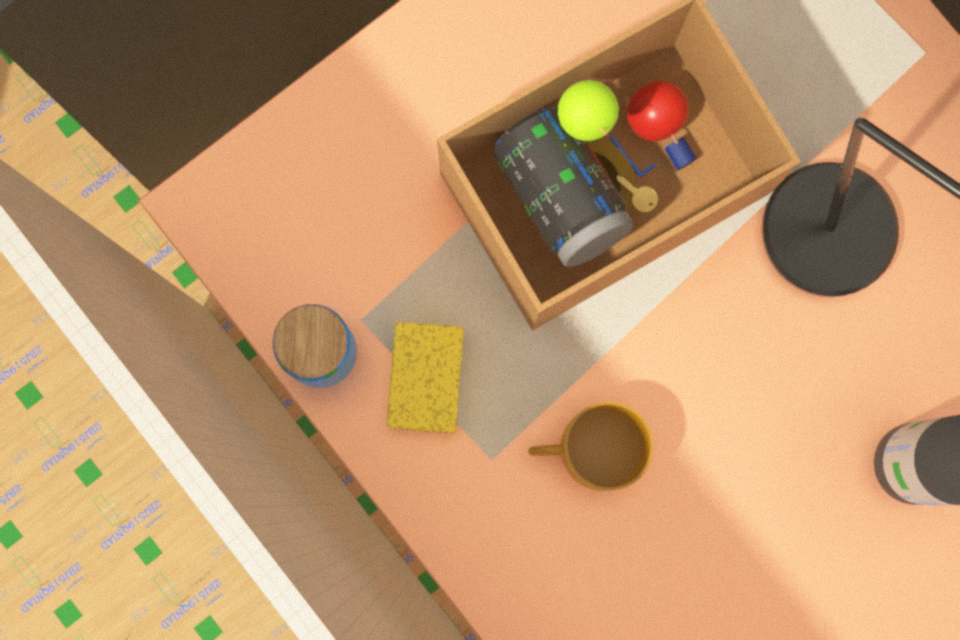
Would you say the key at (641, 196) sits under 400 centimetres away from the camera? (yes/no) Yes
If you measured straight from the key at (641, 196) to the sponge at (425, 377) with a ruler, what would you get? Answer in a sentence. From the key at (641, 196) to the sponge at (425, 377) it is 30 centimetres.
What's the distance between the surface at (447, 345) and the jar at (314, 346)? Answer in a sentence. Between the surface at (447, 345) and the jar at (314, 346), the distance is 15 centimetres.
How far away does the surface at (803, 120) sit from the point where this was shot? Answer in a sentence. The distance between the camera and the surface at (803, 120) comes out to 174 centimetres.
